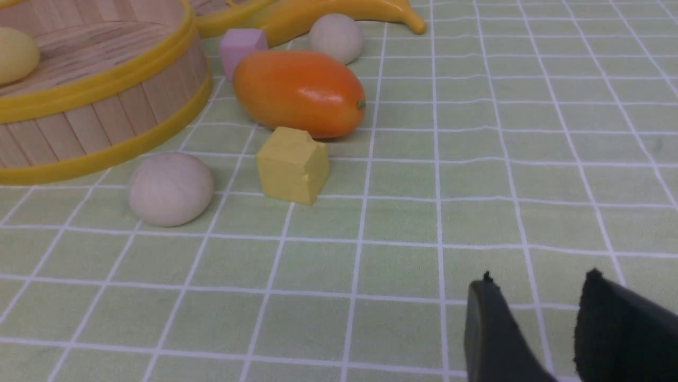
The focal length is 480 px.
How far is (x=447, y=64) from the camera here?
0.444m

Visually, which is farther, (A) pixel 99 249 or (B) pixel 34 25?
(B) pixel 34 25

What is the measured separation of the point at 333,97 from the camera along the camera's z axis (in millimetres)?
336

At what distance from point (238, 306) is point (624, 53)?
0.403 m

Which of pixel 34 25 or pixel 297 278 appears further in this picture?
pixel 34 25

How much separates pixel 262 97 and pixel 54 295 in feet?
0.601

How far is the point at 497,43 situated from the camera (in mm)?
467

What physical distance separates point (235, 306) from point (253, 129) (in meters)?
0.168

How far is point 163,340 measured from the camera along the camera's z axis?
9.98 inches

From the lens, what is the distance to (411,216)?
1.005ft

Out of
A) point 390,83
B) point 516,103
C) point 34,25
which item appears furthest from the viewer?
point 34,25

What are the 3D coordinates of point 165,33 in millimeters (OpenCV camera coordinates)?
(-175, -158, 460)

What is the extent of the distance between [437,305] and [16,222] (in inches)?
11.19

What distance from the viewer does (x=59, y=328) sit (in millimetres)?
263

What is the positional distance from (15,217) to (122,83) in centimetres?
11.7

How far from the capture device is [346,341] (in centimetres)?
24.5

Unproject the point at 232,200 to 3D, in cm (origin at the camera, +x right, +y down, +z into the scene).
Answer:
(-7.9, 0.1, 32.8)

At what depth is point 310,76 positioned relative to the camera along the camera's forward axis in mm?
340

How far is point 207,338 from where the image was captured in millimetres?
252

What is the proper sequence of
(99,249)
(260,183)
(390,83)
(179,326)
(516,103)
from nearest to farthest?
(179,326), (99,249), (260,183), (516,103), (390,83)

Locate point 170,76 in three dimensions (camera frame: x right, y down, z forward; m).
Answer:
(-0.137, -0.094, 0.370)

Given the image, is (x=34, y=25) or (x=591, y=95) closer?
(x=591, y=95)

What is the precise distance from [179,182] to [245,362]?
120mm
